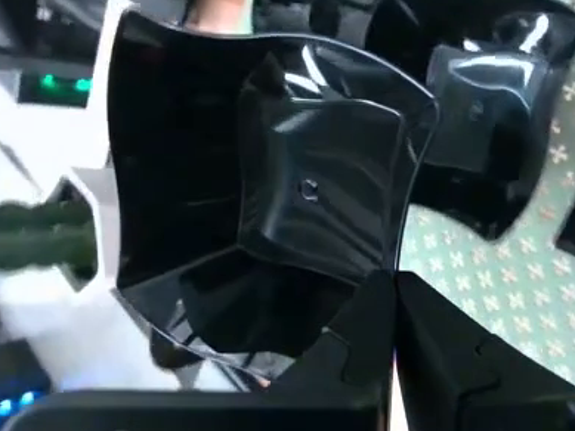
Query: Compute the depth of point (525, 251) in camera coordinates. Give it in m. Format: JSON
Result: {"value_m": 0.195}
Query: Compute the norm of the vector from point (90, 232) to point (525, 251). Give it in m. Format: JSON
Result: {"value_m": 0.441}
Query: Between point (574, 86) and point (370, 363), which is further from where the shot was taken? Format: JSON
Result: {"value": "point (574, 86)"}
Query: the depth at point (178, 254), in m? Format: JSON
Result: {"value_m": 0.155}
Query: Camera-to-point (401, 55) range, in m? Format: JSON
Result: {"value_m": 0.203}
